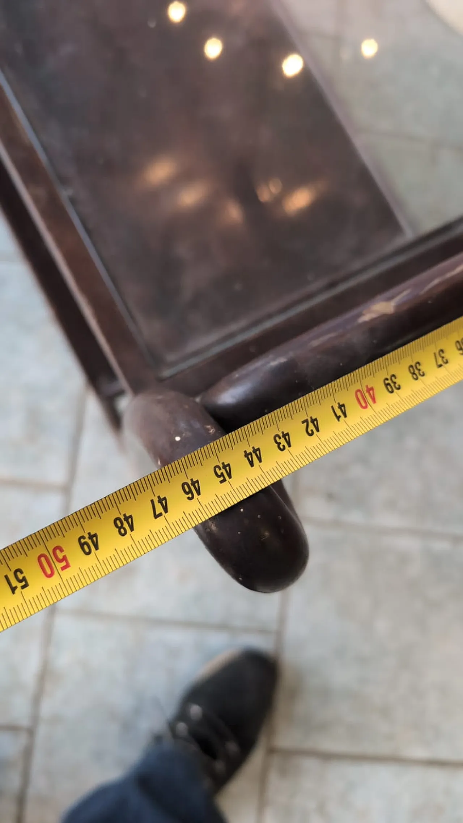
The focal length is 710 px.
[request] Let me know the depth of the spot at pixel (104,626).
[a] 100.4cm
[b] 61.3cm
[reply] a
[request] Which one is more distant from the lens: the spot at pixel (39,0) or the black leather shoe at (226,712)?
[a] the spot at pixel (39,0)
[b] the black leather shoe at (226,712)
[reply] b
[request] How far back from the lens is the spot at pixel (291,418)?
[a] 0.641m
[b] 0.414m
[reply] a
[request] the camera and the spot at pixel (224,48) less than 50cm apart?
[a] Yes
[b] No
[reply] b
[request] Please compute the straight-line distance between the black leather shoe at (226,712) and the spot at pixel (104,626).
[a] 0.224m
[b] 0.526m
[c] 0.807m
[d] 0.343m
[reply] a
